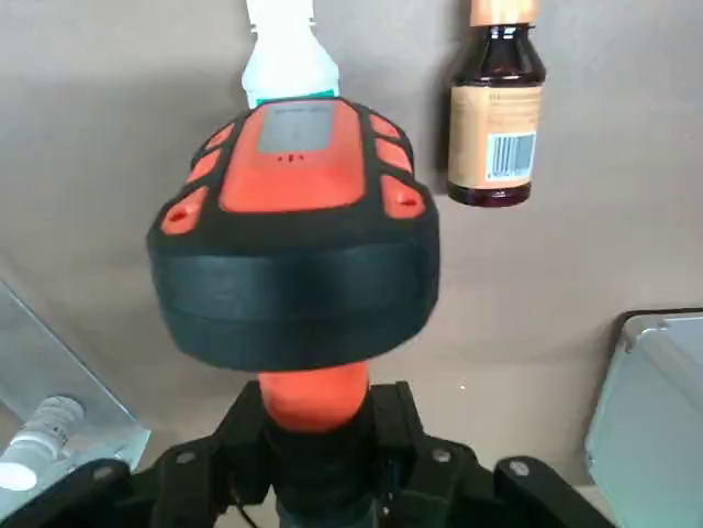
### Say the depth of point (551, 377).
33.4 centimetres.

### Compared with point (593, 32), is point (678, 477) closer to the camera? (yes/no)
No.

### Has point (173, 173) got more than 13 centimetres of space between it and the camera? (yes/no)
Yes.

### how far away is point (642, 39) from the camera in this shot
21.9 centimetres.

### What's the depth to point (45, 506)?
8.4 centimetres.

### Give me the range from the camera to point (62, 101).
21.9 centimetres.

